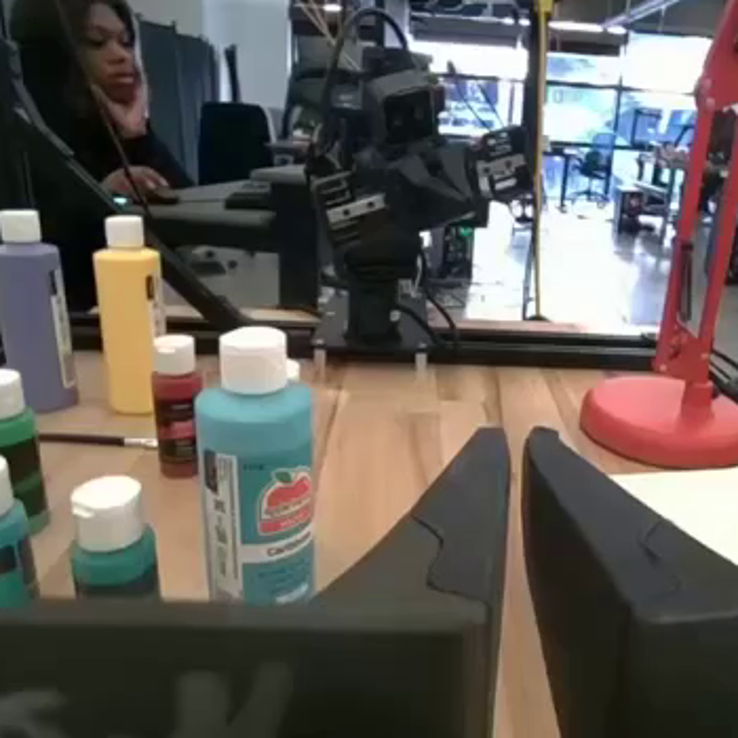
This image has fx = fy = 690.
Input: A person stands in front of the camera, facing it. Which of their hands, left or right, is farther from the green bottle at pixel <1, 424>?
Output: left
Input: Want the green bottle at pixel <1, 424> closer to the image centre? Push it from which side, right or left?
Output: left
